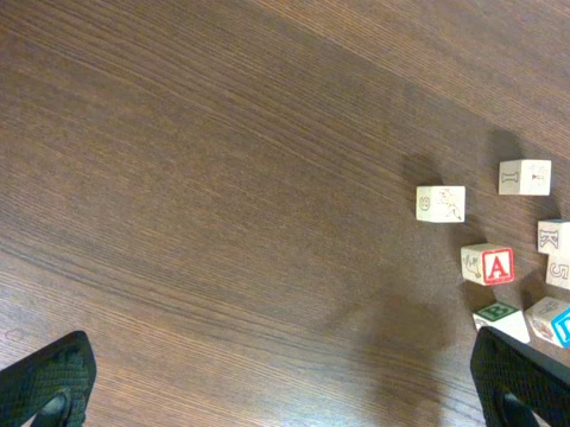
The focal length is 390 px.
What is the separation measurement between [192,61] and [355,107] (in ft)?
0.473

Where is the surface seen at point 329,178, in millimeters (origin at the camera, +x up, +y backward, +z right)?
(31, -340, 39)

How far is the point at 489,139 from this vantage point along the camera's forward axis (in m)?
0.362

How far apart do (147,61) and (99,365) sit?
10.02 inches

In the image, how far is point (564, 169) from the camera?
14.77 inches

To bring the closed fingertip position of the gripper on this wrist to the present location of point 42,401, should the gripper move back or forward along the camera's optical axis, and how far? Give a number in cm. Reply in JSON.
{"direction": "back", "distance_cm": 2.0}

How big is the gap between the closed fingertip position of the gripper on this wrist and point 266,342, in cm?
25.5

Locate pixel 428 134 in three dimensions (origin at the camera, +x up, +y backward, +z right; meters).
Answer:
(0.072, -0.352, 0.131)

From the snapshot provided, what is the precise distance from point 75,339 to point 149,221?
0.241m

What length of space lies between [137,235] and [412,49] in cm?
29.1

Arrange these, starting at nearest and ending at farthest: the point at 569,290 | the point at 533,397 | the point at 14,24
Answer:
the point at 533,397
the point at 14,24
the point at 569,290

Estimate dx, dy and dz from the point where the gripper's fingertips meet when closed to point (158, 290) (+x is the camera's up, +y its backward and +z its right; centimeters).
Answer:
(-3.0, -22.7, -10.5)

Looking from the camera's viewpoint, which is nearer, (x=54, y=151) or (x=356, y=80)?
(x=54, y=151)

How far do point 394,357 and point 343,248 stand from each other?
11.5 cm

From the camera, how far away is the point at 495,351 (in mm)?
85

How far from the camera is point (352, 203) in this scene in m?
0.344

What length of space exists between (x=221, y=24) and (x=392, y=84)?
157mm

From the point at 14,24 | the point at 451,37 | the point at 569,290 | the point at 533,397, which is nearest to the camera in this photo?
the point at 533,397

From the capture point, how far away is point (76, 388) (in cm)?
8.8

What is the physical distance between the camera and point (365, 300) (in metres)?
0.350

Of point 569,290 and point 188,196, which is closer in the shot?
point 188,196

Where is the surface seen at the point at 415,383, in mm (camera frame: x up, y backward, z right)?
(-161, -361, 123)

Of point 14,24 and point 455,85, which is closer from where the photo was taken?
point 14,24

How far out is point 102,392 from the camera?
1.045ft

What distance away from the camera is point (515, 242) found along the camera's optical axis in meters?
0.370

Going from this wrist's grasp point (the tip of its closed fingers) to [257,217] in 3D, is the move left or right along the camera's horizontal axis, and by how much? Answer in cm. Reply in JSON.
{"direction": "left", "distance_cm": 2.3}

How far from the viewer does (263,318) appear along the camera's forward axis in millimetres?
336
